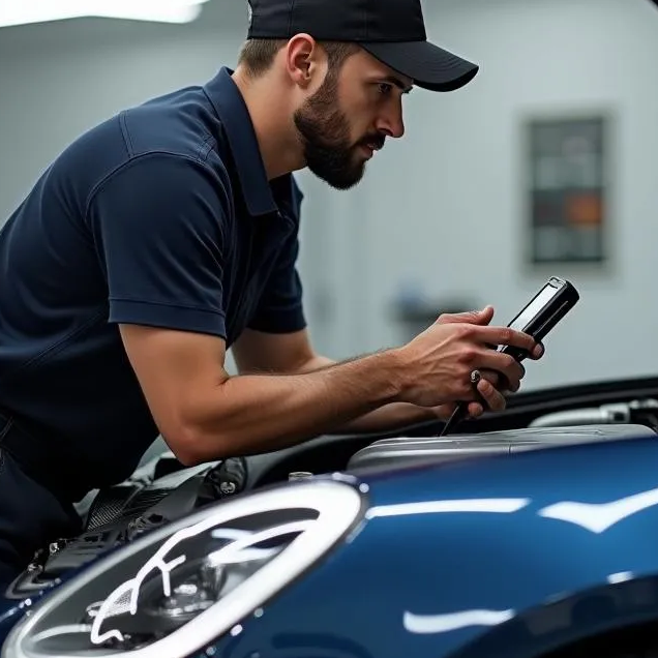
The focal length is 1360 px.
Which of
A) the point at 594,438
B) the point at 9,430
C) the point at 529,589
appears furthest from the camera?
the point at 9,430

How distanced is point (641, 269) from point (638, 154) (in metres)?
0.63

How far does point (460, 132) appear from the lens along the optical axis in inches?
319

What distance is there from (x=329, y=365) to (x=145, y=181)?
17.2 inches

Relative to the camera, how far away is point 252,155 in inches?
67.6

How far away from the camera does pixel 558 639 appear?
1055 mm

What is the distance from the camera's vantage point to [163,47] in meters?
9.28

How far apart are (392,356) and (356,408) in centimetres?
8

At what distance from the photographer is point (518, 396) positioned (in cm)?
212

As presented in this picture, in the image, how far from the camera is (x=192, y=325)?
155 centimetres

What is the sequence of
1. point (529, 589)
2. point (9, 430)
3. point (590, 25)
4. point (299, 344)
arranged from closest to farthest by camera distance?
1. point (529, 589)
2. point (9, 430)
3. point (299, 344)
4. point (590, 25)

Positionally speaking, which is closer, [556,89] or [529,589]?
[529,589]

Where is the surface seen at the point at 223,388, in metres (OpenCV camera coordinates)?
(-0.12, 0.07, 1.57)

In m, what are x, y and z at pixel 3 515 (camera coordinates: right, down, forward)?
(-0.40, 0.23, 1.68)

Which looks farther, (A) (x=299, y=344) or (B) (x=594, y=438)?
(A) (x=299, y=344)

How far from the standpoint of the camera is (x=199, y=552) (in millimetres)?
1165

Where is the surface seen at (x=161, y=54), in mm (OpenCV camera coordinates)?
(-1133, -1865, 9299)

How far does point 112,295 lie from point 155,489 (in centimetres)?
31

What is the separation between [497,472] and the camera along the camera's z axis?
1142 millimetres

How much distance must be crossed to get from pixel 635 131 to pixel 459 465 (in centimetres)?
663

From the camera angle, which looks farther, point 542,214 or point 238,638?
point 542,214

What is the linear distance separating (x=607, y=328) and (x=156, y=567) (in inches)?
265

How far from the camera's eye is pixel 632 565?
105cm
